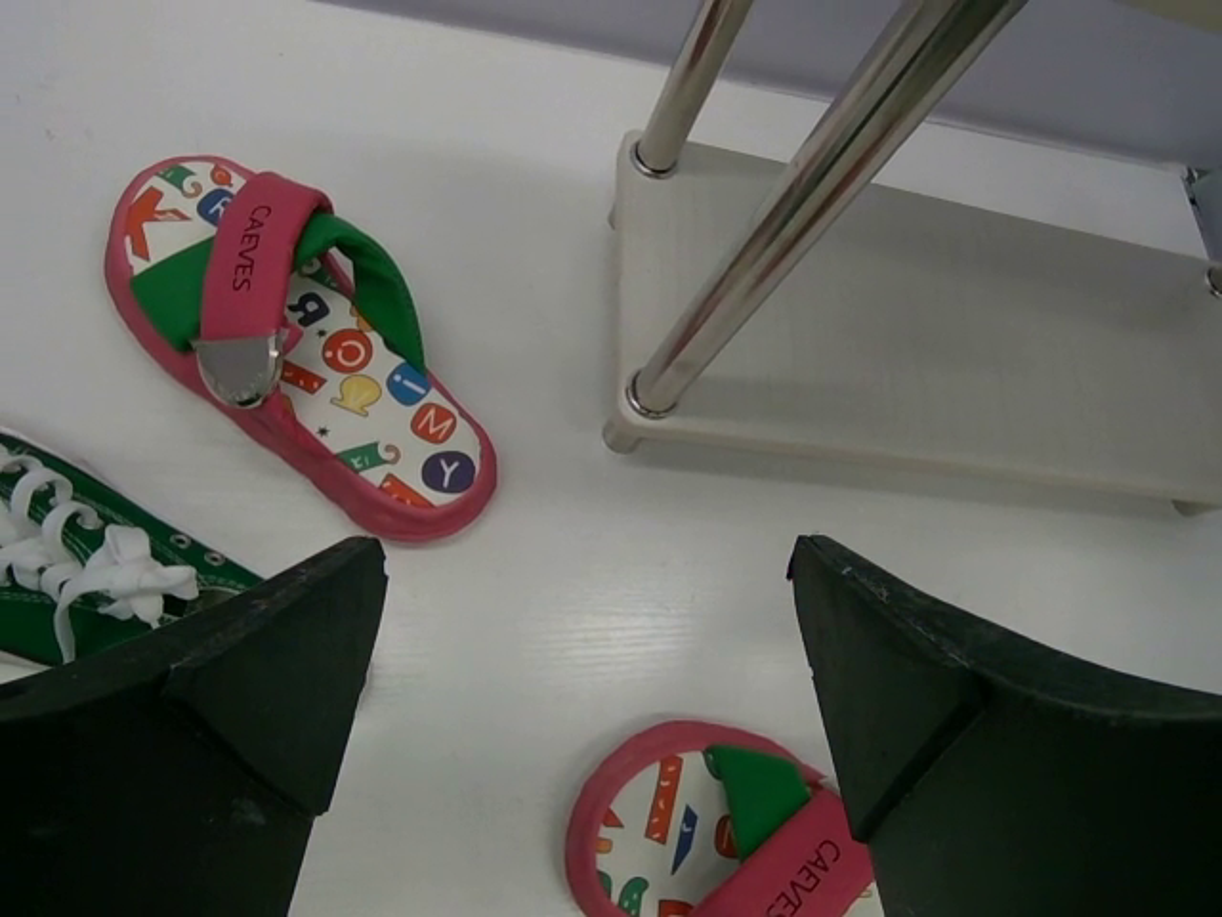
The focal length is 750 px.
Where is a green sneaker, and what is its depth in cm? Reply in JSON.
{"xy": [96, 572], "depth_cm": 29.2}
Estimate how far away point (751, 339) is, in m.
0.44
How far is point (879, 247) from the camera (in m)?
0.49
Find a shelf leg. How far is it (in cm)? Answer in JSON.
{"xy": [930, 42], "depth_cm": 18.7}
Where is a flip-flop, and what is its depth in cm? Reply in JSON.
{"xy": [226, 281], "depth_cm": 35.2}
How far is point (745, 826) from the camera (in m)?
0.35
